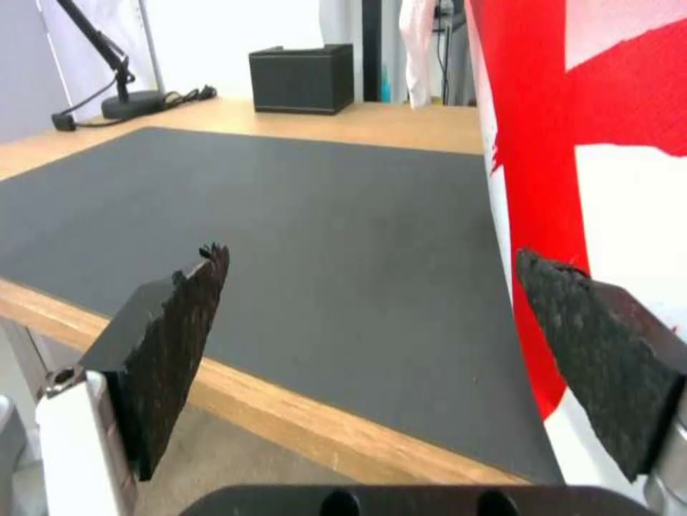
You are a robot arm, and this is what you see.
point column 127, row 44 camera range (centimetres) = 100.1
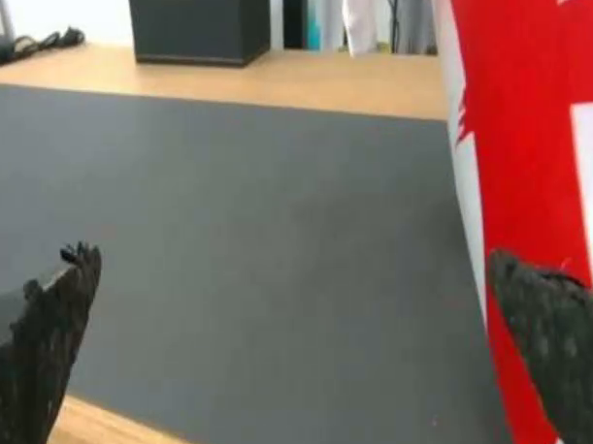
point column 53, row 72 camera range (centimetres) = 77.8
